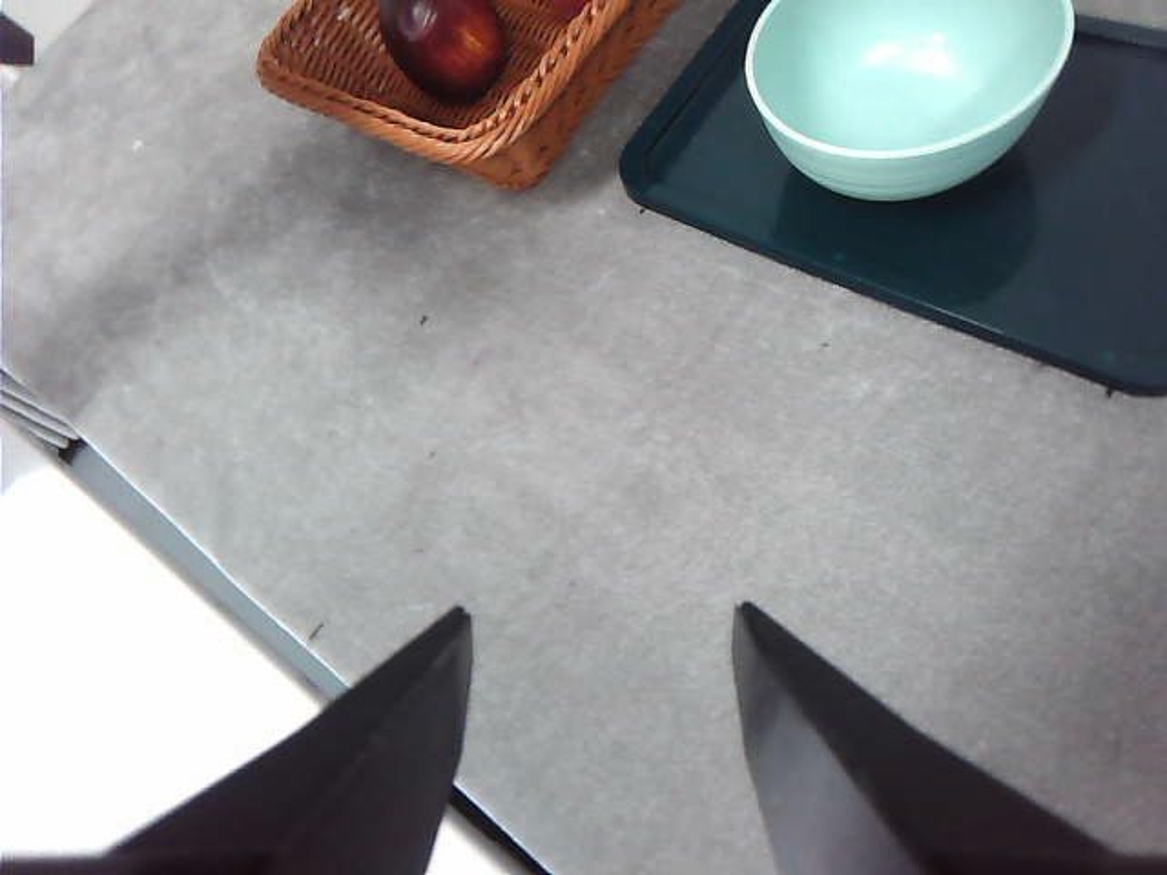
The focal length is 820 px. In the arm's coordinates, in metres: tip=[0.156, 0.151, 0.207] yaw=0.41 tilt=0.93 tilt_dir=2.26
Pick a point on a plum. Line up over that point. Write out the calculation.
Plum: at (442, 41)
Going straight down, the gripper lands at: (789, 781)
Gap right in the picture ≈ -0.130 m
Gap up in the picture ≈ 0.346 m
Picture right, in the arm's axes = (cos(yaw), sin(yaw)) = (cos(0.41), sin(0.41)) = (0.917, 0.399)
Picture up, in the arm's axes = (-sin(yaw), cos(yaw)) = (-0.399, 0.917)
Move = gap right × picture right + gap up × picture up = -0.130 × (0.917, 0.399) + 0.346 × (-0.399, 0.917) = (-0.257, 0.265) m
Target = tip + move = (0.156, 0.151) + (-0.257, 0.265) = (-0.101, 0.416) m
Distance to move = √((-0.257)² + 0.265²) = 0.369 m
Already lined up (within 0.02 m)? 0.369 ≥ 0.02, so no
